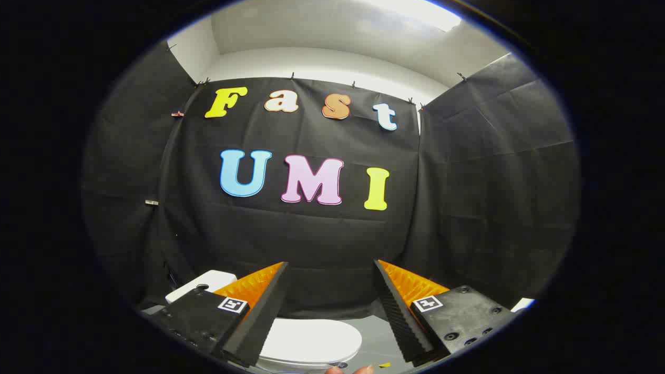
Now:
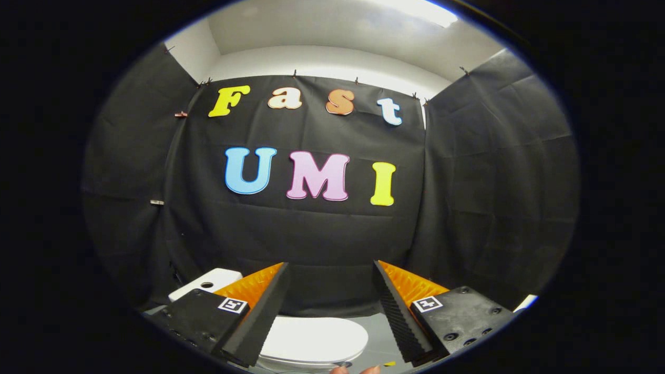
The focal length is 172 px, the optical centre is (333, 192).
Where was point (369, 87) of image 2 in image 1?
[365, 92]
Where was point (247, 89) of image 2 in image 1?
[244, 90]
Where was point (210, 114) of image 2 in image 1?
[207, 115]
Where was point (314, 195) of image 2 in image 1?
[308, 199]
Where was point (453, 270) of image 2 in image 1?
[446, 274]
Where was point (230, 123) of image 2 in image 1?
[226, 125]
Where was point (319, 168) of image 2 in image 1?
[314, 172]
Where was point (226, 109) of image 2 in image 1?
[222, 110]
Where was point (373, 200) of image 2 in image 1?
[367, 205]
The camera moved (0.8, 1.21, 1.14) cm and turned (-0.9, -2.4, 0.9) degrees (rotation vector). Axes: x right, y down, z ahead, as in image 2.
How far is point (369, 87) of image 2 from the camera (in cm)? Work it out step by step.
In image 1: (365, 92)
Lens distortion: too large to triangulate
Depth: about 115.6 cm
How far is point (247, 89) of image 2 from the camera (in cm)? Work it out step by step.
In image 1: (244, 90)
Lens distortion: too large to triangulate
Depth: about 95.6 cm
